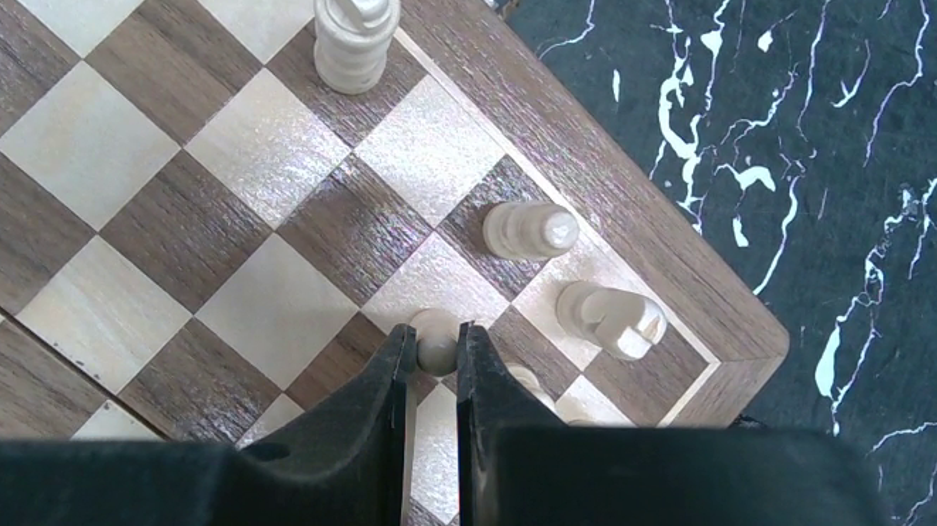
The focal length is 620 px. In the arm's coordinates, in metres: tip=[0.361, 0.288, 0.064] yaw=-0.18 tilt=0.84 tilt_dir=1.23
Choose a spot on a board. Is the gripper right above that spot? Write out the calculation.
Board: pixel (166, 221)
Spot straight below the gripper: (435, 337)
Error right in the image ≈ -0.066 m
Error up in the image ≈ 0.029 m
Image right, in the arm's axes = (cos(yaw), sin(yaw)) = (cos(-0.18), sin(-0.18)) = (0.984, -0.179)
Image up, in the arm's axes = (-sin(yaw), cos(yaw)) = (0.179, 0.984)
Move = error right * image right + error up * image up = -0.066 * (0.984, -0.179) + 0.029 * (0.179, 0.984) = (-0.060, 0.040) m
New position = tip + move = (0.361, 0.288) + (-0.060, 0.040) = (0.301, 0.328) m
Length of the move = sqrt((-0.060)^2 + 0.040^2) = 0.072 m
Lined up (within 0.02 m)? 0.072 >= 0.02, so no
